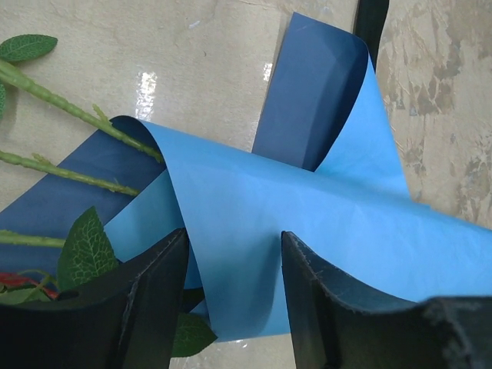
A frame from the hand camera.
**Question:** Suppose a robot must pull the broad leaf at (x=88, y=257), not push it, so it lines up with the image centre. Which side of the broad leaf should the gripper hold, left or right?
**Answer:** right

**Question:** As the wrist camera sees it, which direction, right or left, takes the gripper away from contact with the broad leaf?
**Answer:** right

